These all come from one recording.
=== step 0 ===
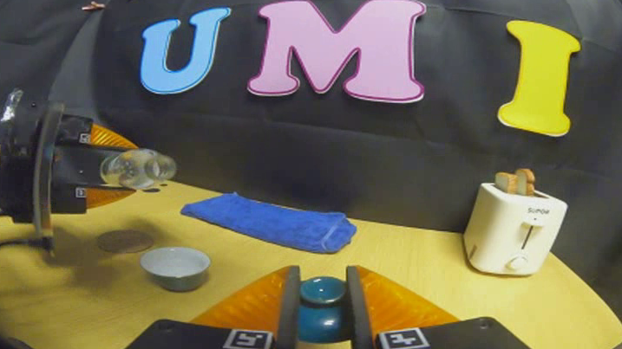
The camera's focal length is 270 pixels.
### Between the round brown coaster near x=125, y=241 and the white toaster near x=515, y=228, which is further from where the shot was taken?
round brown coaster

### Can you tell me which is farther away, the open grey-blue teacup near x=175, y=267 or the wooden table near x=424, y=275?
wooden table

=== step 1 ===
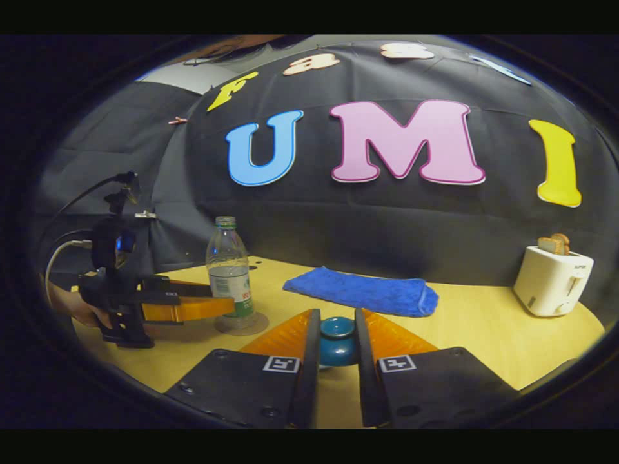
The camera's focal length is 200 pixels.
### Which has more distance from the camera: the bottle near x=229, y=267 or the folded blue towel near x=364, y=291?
folded blue towel

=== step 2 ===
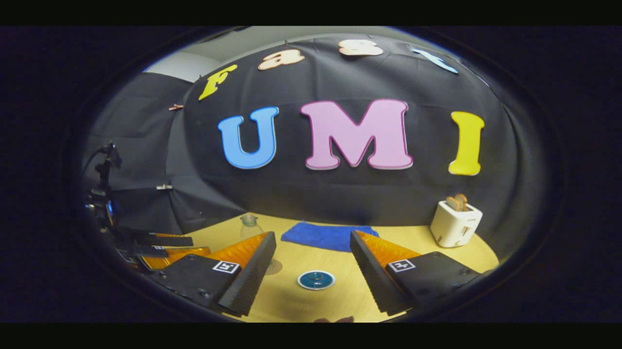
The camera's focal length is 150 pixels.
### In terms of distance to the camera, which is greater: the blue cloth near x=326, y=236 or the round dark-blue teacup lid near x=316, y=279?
blue cloth

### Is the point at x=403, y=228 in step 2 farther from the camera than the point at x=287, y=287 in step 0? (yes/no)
Yes

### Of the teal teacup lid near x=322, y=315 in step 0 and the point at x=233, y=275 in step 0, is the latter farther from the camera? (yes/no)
Yes

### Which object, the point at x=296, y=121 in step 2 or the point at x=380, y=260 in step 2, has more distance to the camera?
point at x=296, y=121 in step 2

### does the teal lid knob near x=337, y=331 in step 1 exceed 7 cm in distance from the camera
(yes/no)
Yes

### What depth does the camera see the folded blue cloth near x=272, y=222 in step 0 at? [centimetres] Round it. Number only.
50

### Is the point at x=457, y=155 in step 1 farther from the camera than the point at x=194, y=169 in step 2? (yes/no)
No

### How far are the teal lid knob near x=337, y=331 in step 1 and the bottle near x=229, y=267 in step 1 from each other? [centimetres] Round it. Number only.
18

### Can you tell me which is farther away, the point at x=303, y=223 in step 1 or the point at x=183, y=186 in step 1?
point at x=183, y=186 in step 1

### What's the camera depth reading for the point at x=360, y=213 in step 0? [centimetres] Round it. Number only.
58

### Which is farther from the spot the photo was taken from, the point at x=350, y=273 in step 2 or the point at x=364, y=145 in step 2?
point at x=364, y=145 in step 2

